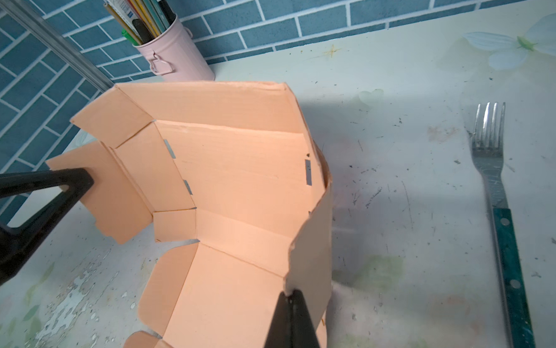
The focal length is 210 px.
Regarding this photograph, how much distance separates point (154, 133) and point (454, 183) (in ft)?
0.982

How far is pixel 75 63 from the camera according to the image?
63.6cm

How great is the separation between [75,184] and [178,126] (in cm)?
9.3

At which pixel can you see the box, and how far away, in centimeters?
(236, 178), 19.5 centimeters

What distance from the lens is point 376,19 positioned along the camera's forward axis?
14.66 inches

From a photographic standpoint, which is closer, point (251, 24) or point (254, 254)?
point (254, 254)

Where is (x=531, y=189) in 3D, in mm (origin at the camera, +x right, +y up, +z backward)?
(235, -13, -184)

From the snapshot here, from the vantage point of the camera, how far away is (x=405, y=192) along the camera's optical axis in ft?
0.733

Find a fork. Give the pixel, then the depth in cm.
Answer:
(491, 178), 19.8 cm

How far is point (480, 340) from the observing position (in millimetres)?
151

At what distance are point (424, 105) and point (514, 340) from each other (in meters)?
0.233

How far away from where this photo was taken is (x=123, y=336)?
0.857 feet

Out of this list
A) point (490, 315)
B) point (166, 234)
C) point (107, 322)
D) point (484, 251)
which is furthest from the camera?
point (107, 322)

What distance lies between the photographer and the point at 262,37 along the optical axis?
1.488ft

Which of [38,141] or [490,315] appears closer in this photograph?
[490,315]

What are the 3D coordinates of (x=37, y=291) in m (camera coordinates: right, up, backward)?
(-0.380, -0.174, -0.353)

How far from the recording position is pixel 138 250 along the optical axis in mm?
319

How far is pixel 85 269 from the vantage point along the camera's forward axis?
0.338 metres

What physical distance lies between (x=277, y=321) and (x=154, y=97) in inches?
6.75
